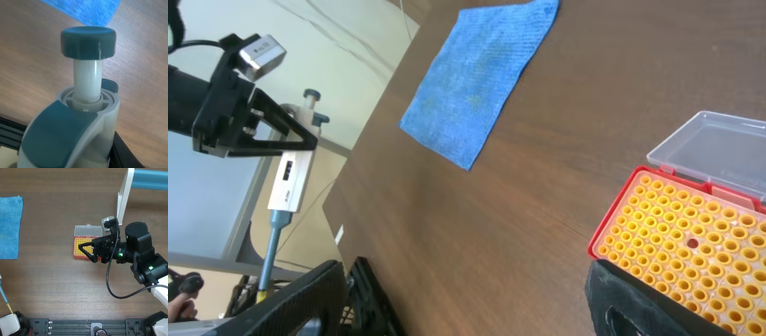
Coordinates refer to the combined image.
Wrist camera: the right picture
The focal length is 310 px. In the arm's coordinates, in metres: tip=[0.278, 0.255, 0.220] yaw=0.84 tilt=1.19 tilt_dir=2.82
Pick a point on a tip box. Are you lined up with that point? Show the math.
Tip box: pixel (690, 252)
Where the gripper would land if lowered straight down: (668, 317)
Gap right in the image ≈ 0.036 m
Gap up in the image ≈ 0.033 m
Image right, in the arm's axes = (cos(yaw), sin(yaw)) = (cos(0.84), sin(0.84)) = (0.667, 0.745)
Image up, in the arm's axes = (-sin(yaw), cos(yaw)) = (-0.745, 0.667)
Move = gap right × image right + gap up × image up = 0.036 × (0.667, 0.745) + 0.033 × (-0.745, 0.667) = (-0.001, 0.049) m
Target = tip + move = (0.278, 0.255) + (-0.001, 0.049) = (0.277, 0.304) m
Length of the move = √((-0.001)² + 0.049²) = 0.049 m
Lined up (within 0.02 m)? 0.049 ≥ 0.02, so no
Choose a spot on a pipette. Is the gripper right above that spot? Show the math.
Pipette: pixel (289, 177)
Where the gripper would land if lowered straight down: (668, 317)
Gap right in the image ≈ -0.277 m
Gap up in the image ≈ 0.131 m
Image right, in the arm's axes = (cos(yaw), sin(yaw)) = (cos(0.84), sin(0.84)) = (0.667, 0.745)
Image up, in the arm's axes = (-sin(yaw), cos(yaw)) = (-0.745, 0.667)
Move = gap right × image right + gap up × image up = -0.277 × (0.667, 0.745) + 0.131 × (-0.745, 0.667) = (-0.282, -0.119) m
Target = tip + move = (0.278, 0.255) + (-0.282, -0.119) = (-0.004, 0.136) m
Length of the move = √((-0.282)² + (-0.119)²) = 0.306 m
Lined up (within 0.02 m)? 0.306 ≥ 0.02, so no
